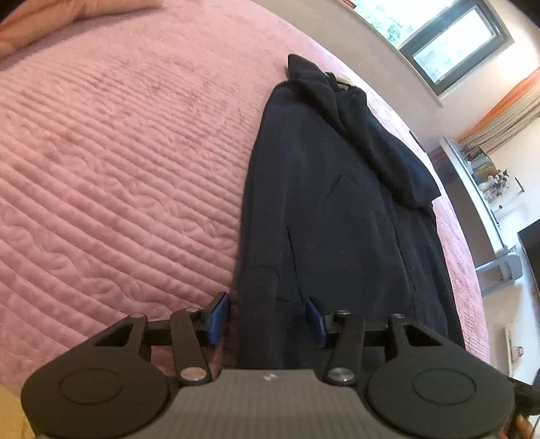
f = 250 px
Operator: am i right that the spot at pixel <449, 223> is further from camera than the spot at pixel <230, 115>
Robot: Yes
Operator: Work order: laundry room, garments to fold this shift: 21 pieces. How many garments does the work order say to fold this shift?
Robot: 21 pieces
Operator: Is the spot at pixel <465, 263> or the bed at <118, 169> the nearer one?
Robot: The bed at <118, 169>
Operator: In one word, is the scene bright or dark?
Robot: Bright
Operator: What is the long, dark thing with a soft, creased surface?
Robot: It is a dark piece of clothing, laid out flat.
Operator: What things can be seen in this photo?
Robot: There is a bed with a pink quilted cover, a dark garment, a window, a curtain, a small table with things on it, and a black gripper.
